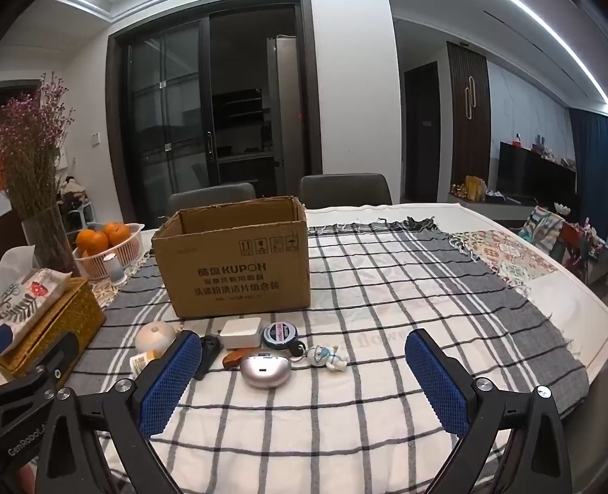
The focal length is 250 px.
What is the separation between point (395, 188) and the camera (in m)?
1.756

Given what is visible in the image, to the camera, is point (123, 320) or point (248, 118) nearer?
point (123, 320)

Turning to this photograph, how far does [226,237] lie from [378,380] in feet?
0.883

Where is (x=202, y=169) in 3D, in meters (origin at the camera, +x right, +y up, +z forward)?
(-0.733, 0.568, 1.652)

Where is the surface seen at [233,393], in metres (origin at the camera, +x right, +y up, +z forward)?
(-0.085, -0.175, 0.254)

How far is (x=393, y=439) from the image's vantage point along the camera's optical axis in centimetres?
18.7

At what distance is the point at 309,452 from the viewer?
185mm

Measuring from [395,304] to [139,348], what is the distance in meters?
0.412

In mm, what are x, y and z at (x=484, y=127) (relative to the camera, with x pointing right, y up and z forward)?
(2207, 1501, 2213)

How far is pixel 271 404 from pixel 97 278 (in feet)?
1.990

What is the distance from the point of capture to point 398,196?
1.776 m

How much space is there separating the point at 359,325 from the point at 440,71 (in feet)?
10.877

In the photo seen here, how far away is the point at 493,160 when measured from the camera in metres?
2.408

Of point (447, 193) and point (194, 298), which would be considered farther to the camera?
point (447, 193)

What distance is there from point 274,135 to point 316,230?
1330mm

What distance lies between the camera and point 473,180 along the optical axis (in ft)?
7.404

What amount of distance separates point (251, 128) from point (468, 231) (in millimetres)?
2545

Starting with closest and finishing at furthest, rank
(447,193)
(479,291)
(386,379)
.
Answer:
1. (386,379)
2. (479,291)
3. (447,193)

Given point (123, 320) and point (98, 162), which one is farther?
point (98, 162)

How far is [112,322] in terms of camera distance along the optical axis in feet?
1.189

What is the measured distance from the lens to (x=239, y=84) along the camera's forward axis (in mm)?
2270

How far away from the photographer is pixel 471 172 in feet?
8.116

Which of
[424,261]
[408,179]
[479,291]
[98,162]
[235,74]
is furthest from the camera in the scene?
[408,179]
